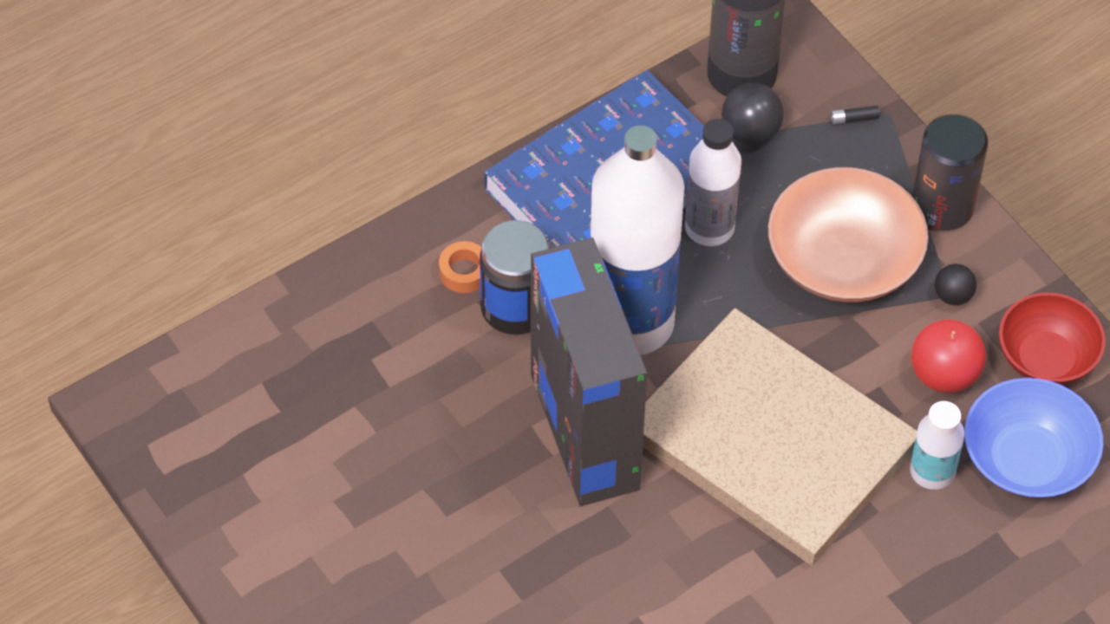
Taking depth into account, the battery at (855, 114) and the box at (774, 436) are 0.42 meters apart.
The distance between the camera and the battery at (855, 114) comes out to 3.25 meters.
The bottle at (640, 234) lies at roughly 2.92 meters from the camera.
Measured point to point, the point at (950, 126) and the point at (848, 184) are 0.13 meters apart.
